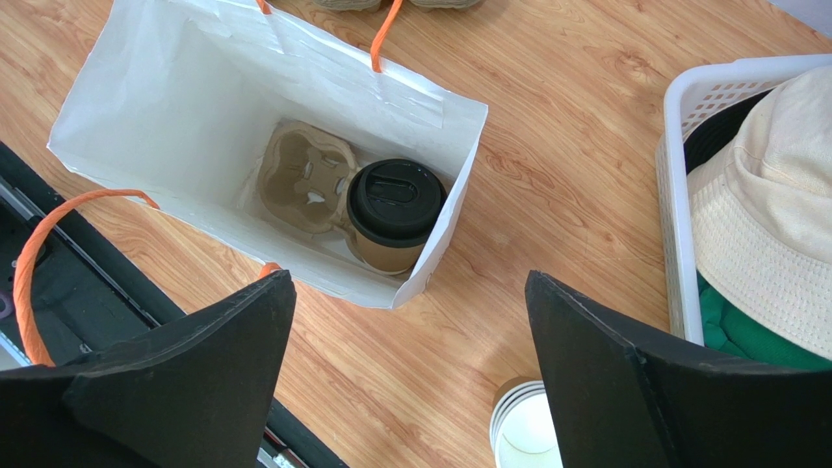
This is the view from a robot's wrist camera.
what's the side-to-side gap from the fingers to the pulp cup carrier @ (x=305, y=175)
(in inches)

Left 4.8in.

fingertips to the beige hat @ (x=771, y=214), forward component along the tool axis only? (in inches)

5.0in.

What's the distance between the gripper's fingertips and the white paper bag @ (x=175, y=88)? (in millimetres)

241mm.

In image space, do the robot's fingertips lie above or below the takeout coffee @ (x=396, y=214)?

Below.

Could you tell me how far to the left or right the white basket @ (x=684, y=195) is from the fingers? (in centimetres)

Right 23.3cm.

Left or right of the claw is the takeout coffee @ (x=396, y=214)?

Left.

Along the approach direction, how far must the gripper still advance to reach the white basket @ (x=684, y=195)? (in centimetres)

16.8cm.

